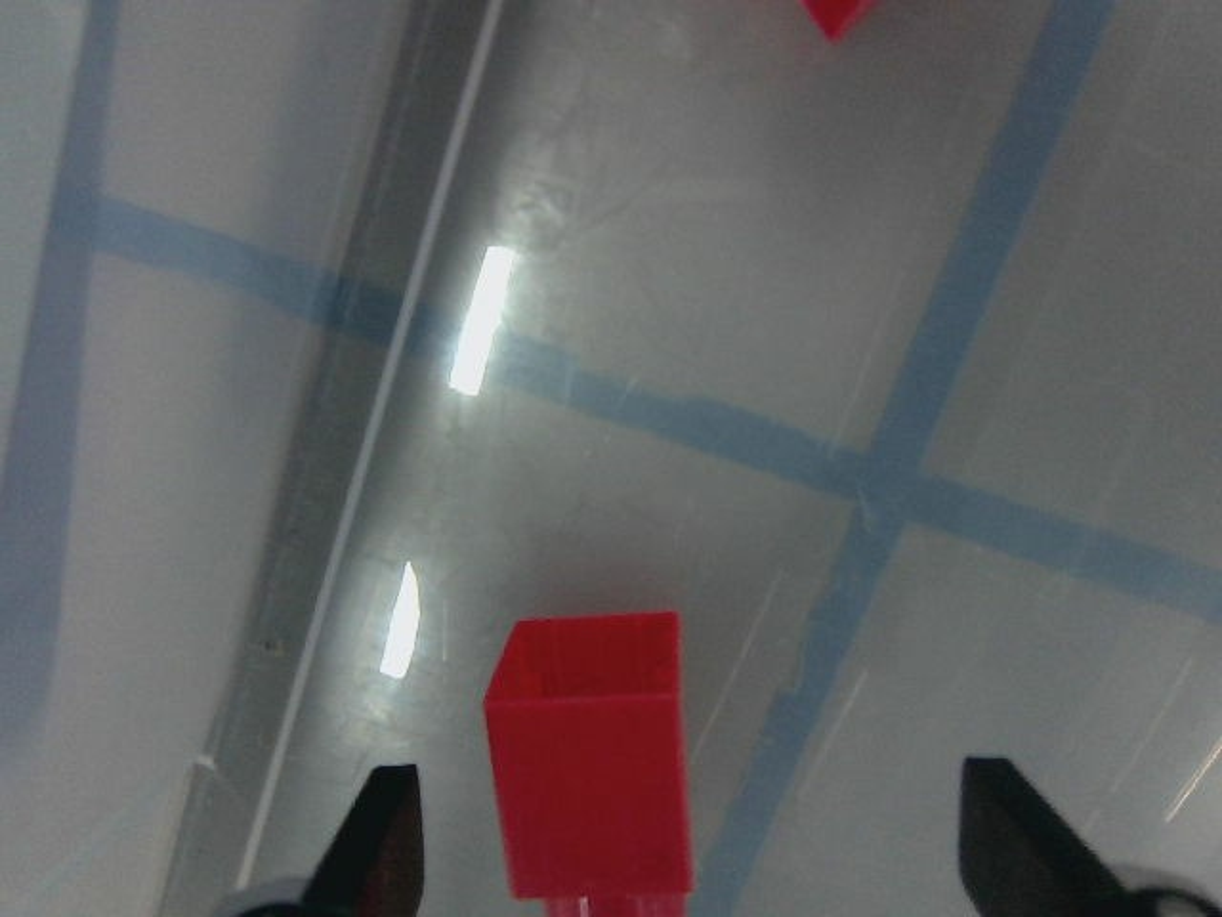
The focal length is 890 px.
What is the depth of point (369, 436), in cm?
16.5
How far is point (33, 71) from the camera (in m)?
0.14
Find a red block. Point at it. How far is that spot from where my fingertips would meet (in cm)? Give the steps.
Where the fingertips would meet: at (684, 779), depth ≈ 16.0 cm
Red block: at (583, 715), depth ≈ 13.6 cm
Forward = object depth − fingertip depth = 13.6 − 16.0 = -2.4 cm
Right of the fingertips ≈ -1.7 cm
Down from the fingertips ≈ -1.9 cm
Total distance = √(forward² + right² + down²) = √((-2.4)² + (-1.7)² + (-1.9)²) = 3.5 cm
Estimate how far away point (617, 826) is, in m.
0.14
